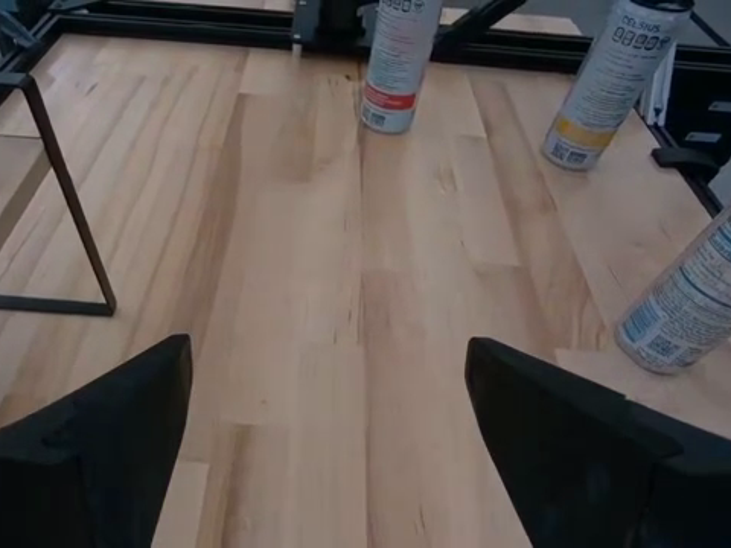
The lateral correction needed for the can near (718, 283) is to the right.
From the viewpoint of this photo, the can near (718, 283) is 29 cm away.
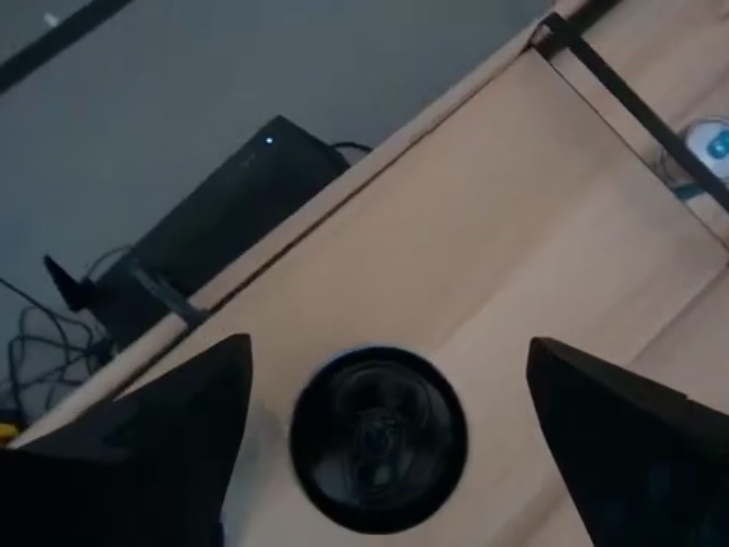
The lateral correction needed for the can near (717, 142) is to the right.
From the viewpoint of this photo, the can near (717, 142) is 35 cm away.
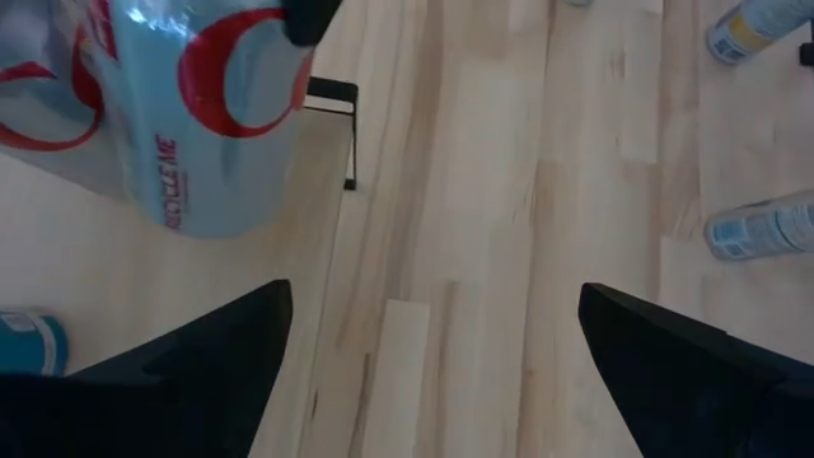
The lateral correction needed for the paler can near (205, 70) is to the left.
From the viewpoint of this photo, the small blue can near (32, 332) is 19 cm away.
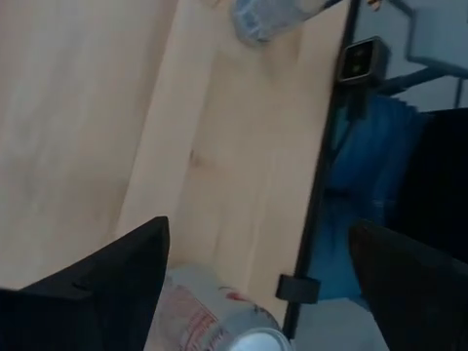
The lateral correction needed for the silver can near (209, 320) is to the left.
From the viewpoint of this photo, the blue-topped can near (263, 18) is 27 cm away.
